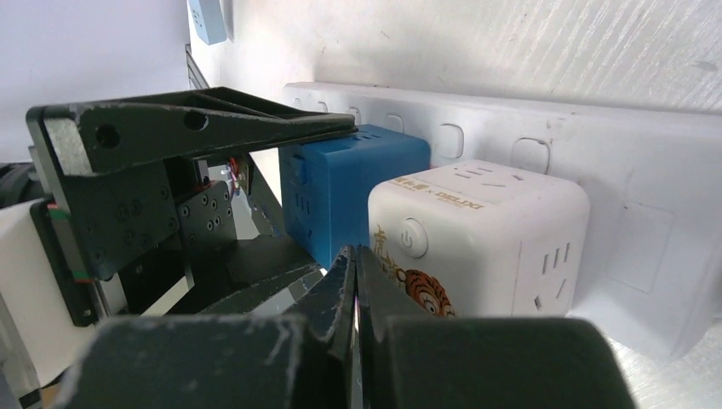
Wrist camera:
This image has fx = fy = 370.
**Starting your eye at the white cube near 477,231 in the image and moving it to the blue cube near 358,187, does your gaze move left or right?
1. right
2. left**
2

**A horizontal scan of the image sees the white cube near 477,231 before the strip near 646,170. At which edge, right or left, does the scan finish?
1. right
2. left**
1

**The arm sets a ruler down so it separates the blue cube near 358,187 from the strip near 646,170. Which side of the ruler is the strip near 646,170 on in the image, left or right?
1. right
2. left**
1

**In the OpenGL convention, where the camera looks down the negative z axis, which object has the more negative z value, the blue cube near 358,187 or the strip near 646,170?
1. the strip
2. the blue cube**
2

